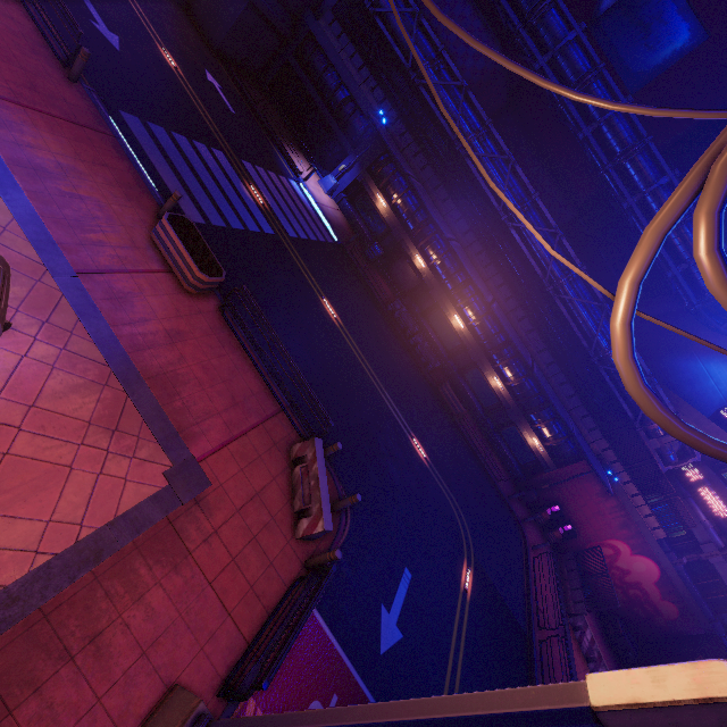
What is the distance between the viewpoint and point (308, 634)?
8.30 meters

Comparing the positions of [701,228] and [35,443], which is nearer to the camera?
[701,228]

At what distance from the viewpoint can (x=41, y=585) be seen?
5.24 m

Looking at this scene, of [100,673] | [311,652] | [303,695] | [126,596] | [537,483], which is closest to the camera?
[100,673]

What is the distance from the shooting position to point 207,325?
34.1 ft

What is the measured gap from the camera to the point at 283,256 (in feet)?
54.3

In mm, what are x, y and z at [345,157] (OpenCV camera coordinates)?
(-1256, -14711, 25938)

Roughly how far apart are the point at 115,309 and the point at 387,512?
1040 centimetres

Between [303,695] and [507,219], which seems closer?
[303,695]

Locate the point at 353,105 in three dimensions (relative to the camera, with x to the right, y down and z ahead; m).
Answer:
(-0.66, -17.80, 25.03)

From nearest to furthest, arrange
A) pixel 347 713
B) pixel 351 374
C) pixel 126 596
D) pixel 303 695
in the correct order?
pixel 347 713, pixel 126 596, pixel 303 695, pixel 351 374

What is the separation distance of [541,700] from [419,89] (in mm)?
27957

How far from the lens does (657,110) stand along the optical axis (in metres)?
3.39

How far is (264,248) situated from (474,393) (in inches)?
719

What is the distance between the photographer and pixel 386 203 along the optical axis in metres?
25.3

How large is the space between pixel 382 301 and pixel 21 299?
18617 millimetres

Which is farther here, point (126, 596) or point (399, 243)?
point (399, 243)

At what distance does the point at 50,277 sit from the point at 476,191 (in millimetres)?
23701

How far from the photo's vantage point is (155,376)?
27.3 feet

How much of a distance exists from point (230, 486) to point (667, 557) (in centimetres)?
2969

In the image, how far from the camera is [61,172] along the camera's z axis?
30.0 ft

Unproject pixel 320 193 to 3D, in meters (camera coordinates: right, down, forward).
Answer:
(-2.93, -11.67, 24.98)

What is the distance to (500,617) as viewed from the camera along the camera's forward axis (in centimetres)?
1555
